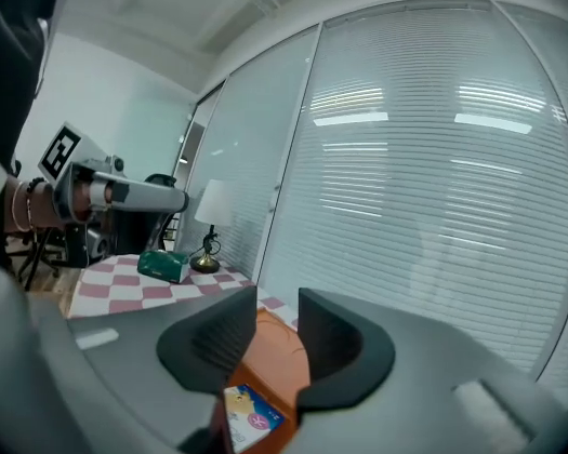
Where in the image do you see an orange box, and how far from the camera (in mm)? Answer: 280,351, 269mm
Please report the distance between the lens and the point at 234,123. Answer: Around 996mm.
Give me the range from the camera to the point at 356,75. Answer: Around 493mm.
